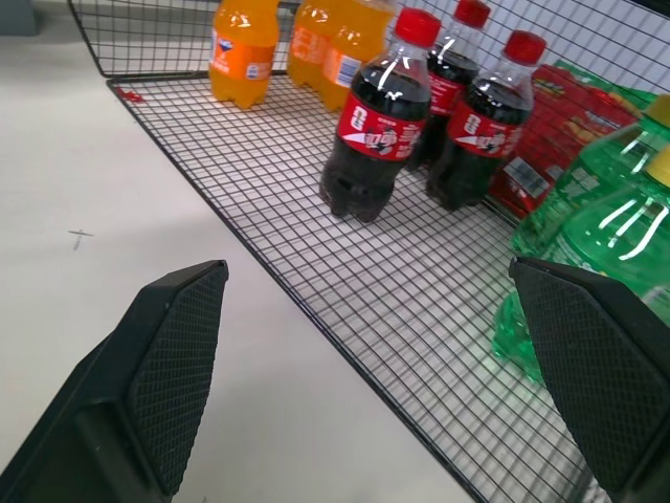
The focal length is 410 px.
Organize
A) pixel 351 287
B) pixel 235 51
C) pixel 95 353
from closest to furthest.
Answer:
pixel 95 353, pixel 351 287, pixel 235 51

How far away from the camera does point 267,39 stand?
414 millimetres

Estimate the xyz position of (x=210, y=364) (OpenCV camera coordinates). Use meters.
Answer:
(-0.026, 0.024, 0.089)

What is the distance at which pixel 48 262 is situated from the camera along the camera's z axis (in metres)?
0.253

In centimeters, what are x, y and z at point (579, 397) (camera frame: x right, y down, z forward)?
(4.6, 2.7, 7.6)

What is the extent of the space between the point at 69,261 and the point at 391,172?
235mm

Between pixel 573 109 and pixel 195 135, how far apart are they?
39.6cm

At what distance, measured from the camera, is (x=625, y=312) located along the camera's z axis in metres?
0.069

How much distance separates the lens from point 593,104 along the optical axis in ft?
1.456

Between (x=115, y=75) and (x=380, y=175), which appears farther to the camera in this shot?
(x=115, y=75)

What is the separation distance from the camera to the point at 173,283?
0.259 ft

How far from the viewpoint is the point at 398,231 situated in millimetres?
386

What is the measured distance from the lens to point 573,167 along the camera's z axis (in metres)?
0.338

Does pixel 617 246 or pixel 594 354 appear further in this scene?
pixel 617 246

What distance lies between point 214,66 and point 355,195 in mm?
224

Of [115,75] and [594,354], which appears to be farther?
[115,75]

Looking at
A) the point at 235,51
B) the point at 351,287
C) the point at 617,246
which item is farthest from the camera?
the point at 235,51

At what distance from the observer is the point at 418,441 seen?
0.776 ft

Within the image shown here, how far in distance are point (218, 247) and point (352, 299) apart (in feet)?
0.342

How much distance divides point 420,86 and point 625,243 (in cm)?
17.2

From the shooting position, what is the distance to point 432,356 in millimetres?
285

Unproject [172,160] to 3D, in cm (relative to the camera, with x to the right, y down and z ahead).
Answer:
(-13.6, -7.7, 35.4)

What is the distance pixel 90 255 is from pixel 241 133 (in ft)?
0.685
